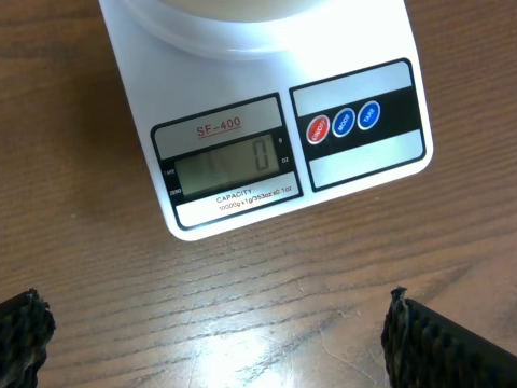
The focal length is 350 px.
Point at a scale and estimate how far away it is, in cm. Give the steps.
Location: (278, 102)
Edges: (135, 123), (415, 44)
Apparent size = √((415 − 135)² + (123 − 44)²) = 291 px
Actual size ≈ 15.2 cm
Depth = focal length × actual size ÷ apparent size = 350 × 15.2 ÷ 291 = 18.3 cm
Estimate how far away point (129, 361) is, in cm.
19.5
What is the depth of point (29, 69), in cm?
18.9
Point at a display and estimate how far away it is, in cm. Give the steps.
Location: (225, 166)
Edges: (178, 180), (275, 152)
Apparent size = √((275 − 178)² + (180 − 152)²) = 101 px
Actual size ≈ 5.2 cm
Depth = focal length × actual size ÷ apparent size = 350 × 5.2 ÷ 101 = 18.0 cm
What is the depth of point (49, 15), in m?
0.190
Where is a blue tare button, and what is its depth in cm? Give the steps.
Location: (343, 123)
Edges: (344, 109), (344, 136)
Apparent size = 136 − 109 = 27 px
Actual size ≈ 1.4 cm
Depth = focal length × actual size ÷ apparent size = 350 × 1.4 ÷ 27 = 18.1 cm
